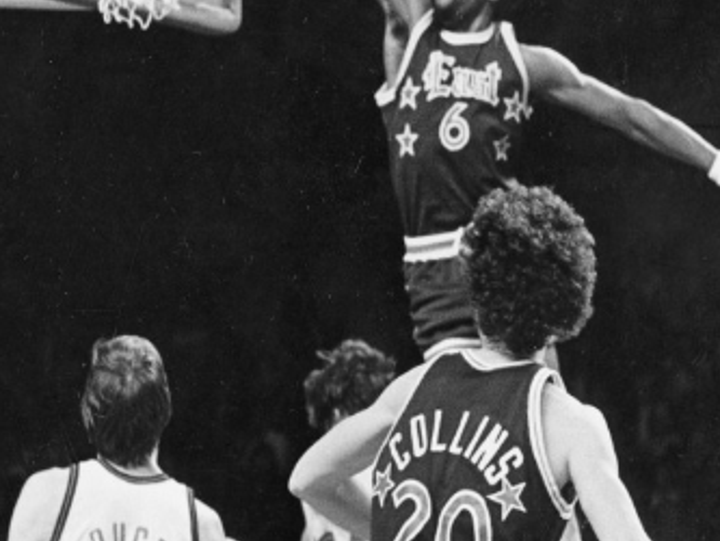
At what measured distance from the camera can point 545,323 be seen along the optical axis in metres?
4.38

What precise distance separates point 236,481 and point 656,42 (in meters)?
2.69

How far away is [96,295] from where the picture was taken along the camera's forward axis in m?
10.2

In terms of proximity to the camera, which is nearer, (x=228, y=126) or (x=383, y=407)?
(x=383, y=407)

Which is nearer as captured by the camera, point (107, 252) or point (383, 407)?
point (383, 407)

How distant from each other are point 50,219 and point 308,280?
44.4 inches

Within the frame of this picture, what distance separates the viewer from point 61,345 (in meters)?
10.1

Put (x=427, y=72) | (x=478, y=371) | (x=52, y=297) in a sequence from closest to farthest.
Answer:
(x=478, y=371) → (x=427, y=72) → (x=52, y=297)

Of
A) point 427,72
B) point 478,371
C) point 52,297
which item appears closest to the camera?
point 478,371

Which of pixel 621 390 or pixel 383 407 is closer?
pixel 383 407

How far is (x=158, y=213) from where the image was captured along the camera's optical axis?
33.6 feet

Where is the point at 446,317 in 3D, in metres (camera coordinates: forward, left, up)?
(6.72, -0.24, -0.13)

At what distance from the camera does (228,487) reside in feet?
32.8

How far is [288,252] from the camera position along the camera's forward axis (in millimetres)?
10238

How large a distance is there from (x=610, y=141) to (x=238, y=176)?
168cm

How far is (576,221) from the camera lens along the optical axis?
443 centimetres

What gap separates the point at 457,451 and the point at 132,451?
131cm

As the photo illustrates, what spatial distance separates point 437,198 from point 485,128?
24 centimetres

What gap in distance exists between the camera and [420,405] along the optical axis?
439cm

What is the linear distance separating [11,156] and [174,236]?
30.4 inches

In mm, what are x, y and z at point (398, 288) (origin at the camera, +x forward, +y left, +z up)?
(10339, -167, -79)

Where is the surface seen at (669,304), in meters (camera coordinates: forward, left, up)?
(10.45, -1.34, -0.14)

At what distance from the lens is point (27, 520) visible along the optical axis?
538cm
